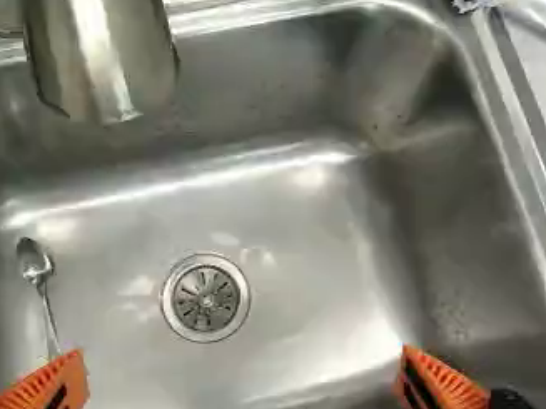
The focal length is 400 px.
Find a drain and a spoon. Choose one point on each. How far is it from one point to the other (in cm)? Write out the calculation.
Drain: pixel (204, 301), depth ≈ 51.4 cm
Spoon: pixel (35, 261), depth ≈ 49.4 cm
Difference across the image ≈ 21.3 cm
Depth difference = 51.4 − 49.4 = 2.0 cm
Total distance = √(difference across the image² + depth difference²) = √(21.3² + 2.0²) = 21.4 cm
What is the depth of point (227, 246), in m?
0.524
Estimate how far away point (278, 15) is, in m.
0.353
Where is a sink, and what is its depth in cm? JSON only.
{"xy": [324, 286], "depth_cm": 51.8}
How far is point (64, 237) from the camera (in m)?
0.509
